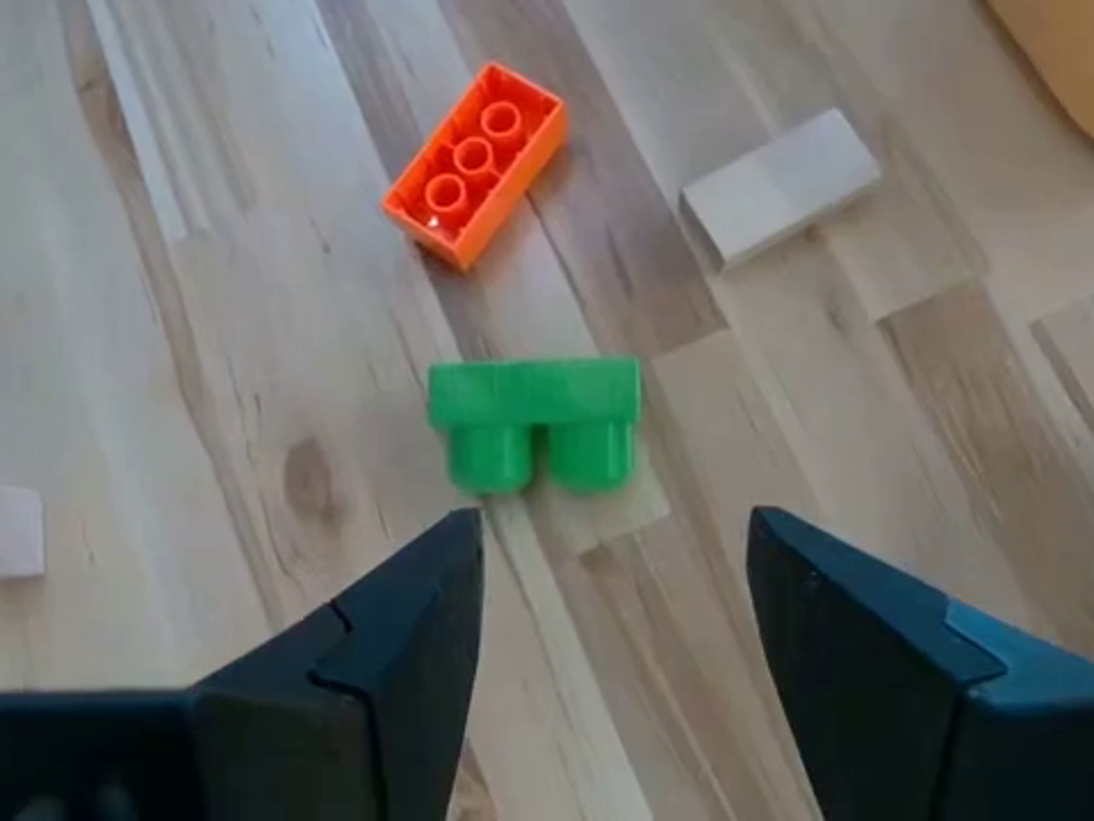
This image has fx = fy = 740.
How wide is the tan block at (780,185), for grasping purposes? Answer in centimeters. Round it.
3
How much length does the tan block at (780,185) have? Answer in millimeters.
62
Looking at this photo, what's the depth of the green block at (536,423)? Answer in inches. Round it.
9
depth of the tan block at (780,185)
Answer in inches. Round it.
10
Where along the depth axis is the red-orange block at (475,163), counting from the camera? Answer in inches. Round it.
10
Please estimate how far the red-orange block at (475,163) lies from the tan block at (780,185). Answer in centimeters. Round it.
10
